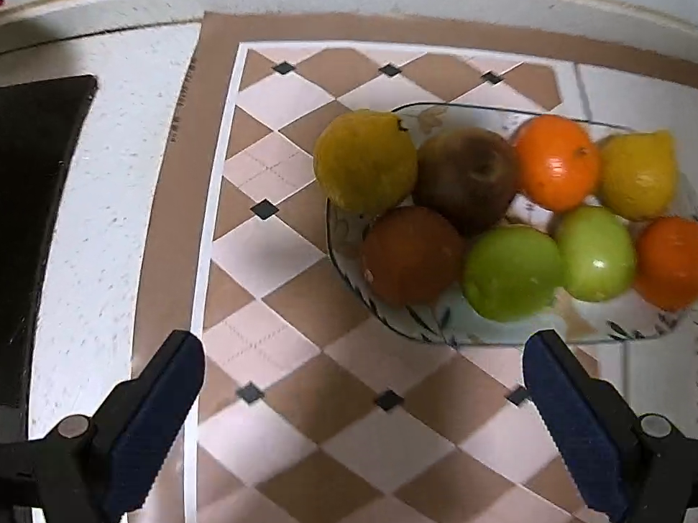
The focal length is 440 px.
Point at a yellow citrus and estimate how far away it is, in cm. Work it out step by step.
Location: (366, 161)
Edge pixels: (338, 116), (392, 207)
Size in the image = sqrt((392 - 338)^2 + (207 - 116)^2) = 106 px
True size ≈ 5.6 cm
Distance from the camera = focal length * true size / size in the image = 440 * 5.6 / 106 = 23.2 cm
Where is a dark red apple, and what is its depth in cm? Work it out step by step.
Location: (466, 177)
Edge pixels: (421, 144), (510, 204)
Size in the image = sqrt((510 - 421)^2 + (204 - 144)^2) = 107 px
True size ≈ 6.1 cm
Distance from the camera = focal length * true size / size in the image = 440 * 6.1 / 107 = 25.1 cm
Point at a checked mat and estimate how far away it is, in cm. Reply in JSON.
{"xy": [287, 442], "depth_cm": 23.6}
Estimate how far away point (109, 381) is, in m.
0.243
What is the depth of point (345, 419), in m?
0.243
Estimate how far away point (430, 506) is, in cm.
22.2
